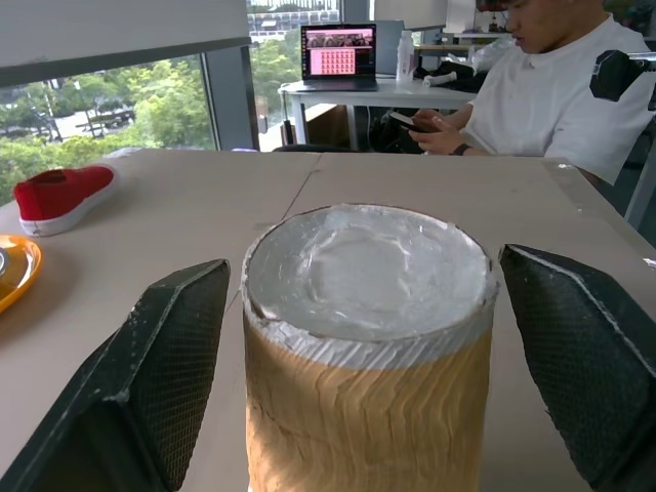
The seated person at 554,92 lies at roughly 31.7 inches from the camera.
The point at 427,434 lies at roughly 2.9 inches from the camera.
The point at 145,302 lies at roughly 2.8 inches from the camera.
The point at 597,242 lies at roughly 16.0 inches from the camera.
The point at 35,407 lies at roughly 9.8 inches from the camera.
